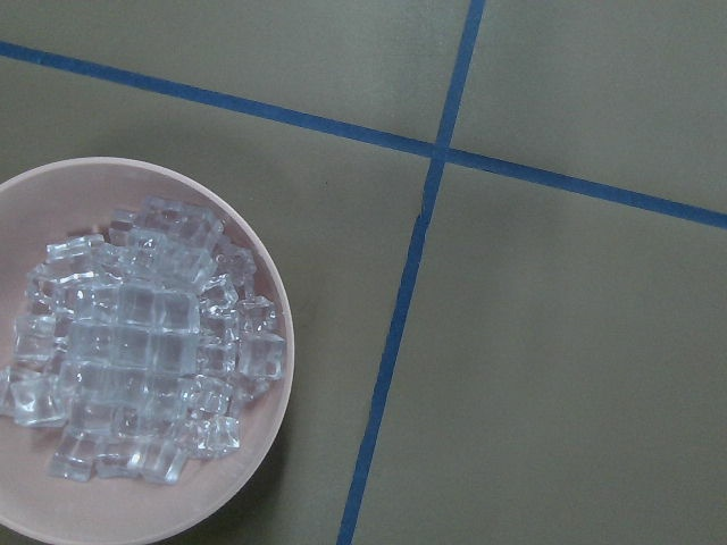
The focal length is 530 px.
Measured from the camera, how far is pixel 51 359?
1.030 feet

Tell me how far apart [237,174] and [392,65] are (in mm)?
133

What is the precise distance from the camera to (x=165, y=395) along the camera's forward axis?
31.4 cm

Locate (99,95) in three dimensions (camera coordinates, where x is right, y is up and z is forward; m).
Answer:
(-0.187, 0.123, 0.370)

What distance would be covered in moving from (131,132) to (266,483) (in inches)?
10.35

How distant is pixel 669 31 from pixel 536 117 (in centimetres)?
11.2

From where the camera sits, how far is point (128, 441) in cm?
31.6

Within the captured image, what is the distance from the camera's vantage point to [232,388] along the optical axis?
0.319 meters

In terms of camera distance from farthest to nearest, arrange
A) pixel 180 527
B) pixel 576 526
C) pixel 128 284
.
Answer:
1. pixel 576 526
2. pixel 128 284
3. pixel 180 527

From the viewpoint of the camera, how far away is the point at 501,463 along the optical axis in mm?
364

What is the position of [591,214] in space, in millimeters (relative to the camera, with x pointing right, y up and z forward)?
(158, 40, 366)

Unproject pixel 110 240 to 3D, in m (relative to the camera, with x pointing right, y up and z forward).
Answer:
(-0.158, 0.019, 0.326)

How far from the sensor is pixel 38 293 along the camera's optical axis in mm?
321

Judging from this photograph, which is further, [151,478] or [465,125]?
[465,125]

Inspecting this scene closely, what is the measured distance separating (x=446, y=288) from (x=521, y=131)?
12.2cm

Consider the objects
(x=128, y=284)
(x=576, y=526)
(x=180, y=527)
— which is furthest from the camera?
(x=576, y=526)

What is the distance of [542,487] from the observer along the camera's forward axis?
1.191 feet

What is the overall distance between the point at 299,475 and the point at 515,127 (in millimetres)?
285

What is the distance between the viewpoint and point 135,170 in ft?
0.908

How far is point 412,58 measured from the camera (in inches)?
14.50

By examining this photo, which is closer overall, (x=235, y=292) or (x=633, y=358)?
(x=235, y=292)

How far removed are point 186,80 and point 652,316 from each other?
1.197ft

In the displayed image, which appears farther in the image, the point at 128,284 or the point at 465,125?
the point at 465,125
